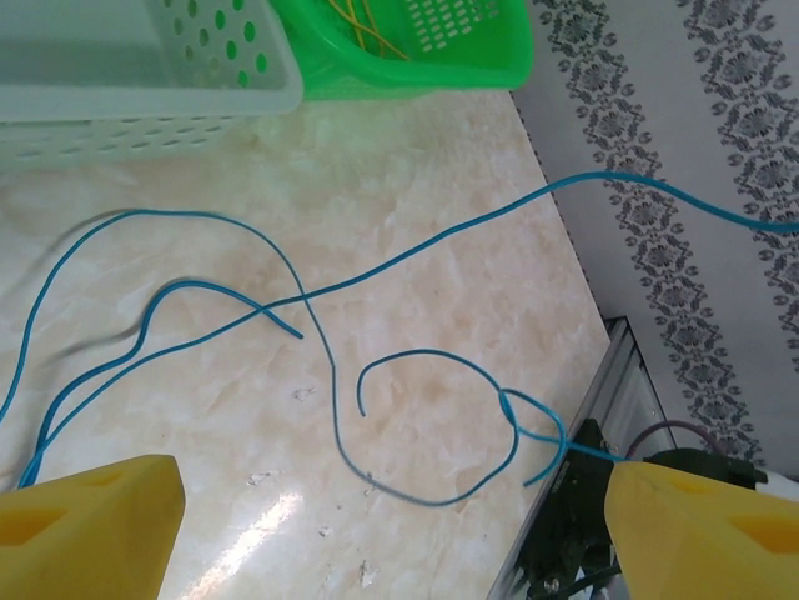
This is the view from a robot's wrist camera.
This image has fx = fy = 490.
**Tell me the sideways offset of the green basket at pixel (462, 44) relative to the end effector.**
2.2 inches to the right.

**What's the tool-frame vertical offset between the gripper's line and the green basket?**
3.4 inches up.

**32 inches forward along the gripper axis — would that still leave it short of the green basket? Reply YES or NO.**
NO.

